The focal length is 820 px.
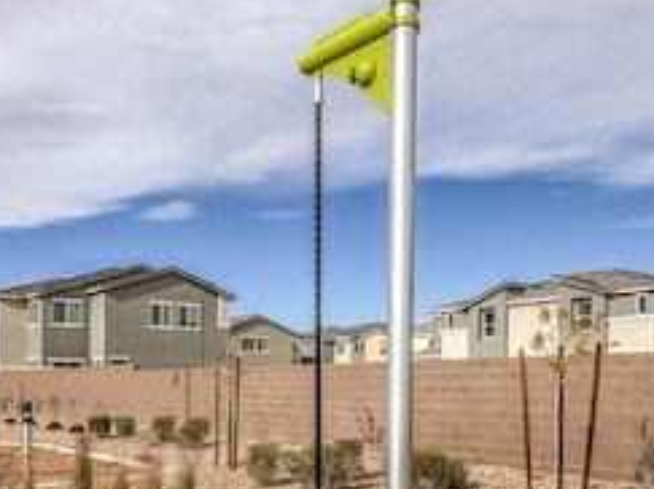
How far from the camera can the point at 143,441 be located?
65.1 ft

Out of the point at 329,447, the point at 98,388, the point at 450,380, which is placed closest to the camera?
the point at 329,447

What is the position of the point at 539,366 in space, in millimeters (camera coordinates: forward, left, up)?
(12359, -3162, -1892)

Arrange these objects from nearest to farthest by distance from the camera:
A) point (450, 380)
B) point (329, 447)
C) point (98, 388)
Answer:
point (329, 447)
point (450, 380)
point (98, 388)

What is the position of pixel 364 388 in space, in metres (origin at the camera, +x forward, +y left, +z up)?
(15.77, -0.71, -2.86)

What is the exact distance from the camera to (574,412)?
11779mm

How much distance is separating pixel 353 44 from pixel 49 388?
1106 inches

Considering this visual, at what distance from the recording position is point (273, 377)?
1865cm

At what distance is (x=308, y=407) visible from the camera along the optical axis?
17.3 m

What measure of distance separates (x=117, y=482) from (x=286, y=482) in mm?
2919

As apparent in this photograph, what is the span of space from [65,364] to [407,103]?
39.9 metres

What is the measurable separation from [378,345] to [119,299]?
27.6 metres

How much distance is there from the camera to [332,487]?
34.4 ft

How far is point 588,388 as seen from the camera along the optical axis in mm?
11596

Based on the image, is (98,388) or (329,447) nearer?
(329,447)

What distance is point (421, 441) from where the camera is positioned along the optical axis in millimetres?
13607

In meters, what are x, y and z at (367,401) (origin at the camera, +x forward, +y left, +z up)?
(15.59, -0.76, -3.09)

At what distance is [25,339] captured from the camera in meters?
43.3

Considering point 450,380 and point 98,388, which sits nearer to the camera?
point 450,380

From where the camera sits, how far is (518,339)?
4362 cm

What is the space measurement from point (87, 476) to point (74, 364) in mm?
32478

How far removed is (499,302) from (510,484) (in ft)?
117
